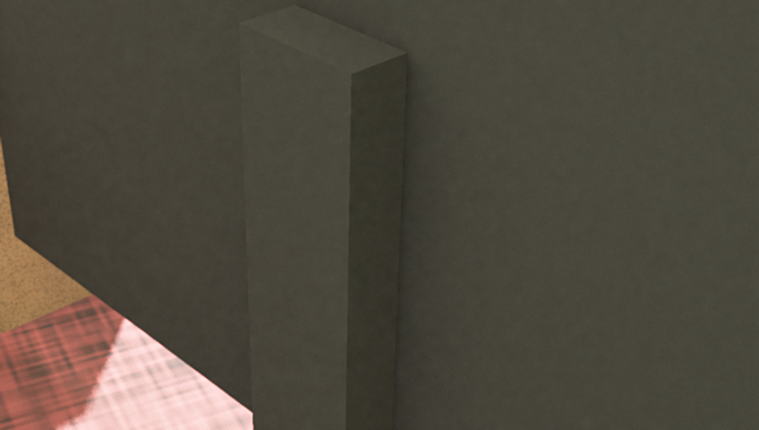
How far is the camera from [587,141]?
0.36 m

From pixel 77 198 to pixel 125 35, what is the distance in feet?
0.39

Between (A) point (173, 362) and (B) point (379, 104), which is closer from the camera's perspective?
(B) point (379, 104)

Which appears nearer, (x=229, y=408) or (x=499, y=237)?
(x=499, y=237)

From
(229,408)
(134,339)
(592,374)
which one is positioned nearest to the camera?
(592,374)

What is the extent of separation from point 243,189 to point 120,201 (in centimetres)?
10.3

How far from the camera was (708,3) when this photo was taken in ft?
1.04

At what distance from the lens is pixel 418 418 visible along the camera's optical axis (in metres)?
0.47

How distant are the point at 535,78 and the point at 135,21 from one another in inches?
8.40

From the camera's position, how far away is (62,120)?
1.958 ft

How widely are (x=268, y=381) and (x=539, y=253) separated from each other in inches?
5.70

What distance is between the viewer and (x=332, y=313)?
441 mm

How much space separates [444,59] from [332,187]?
58 mm

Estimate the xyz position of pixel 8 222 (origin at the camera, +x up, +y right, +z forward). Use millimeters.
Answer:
(-4, -210, 705)

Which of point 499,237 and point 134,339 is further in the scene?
point 134,339

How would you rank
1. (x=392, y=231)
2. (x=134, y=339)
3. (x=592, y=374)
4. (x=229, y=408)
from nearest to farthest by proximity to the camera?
(x=592, y=374) → (x=392, y=231) → (x=229, y=408) → (x=134, y=339)

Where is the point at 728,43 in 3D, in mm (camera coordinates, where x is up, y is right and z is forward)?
(44, 89, 318)

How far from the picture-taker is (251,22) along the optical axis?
421mm

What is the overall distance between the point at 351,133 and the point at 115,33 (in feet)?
0.58

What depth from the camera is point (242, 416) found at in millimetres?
675

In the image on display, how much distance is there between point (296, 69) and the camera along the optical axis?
0.41 m

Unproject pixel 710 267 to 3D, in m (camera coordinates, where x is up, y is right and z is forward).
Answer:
(-0.015, 0.092, 0.347)

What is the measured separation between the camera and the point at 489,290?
41.7 centimetres
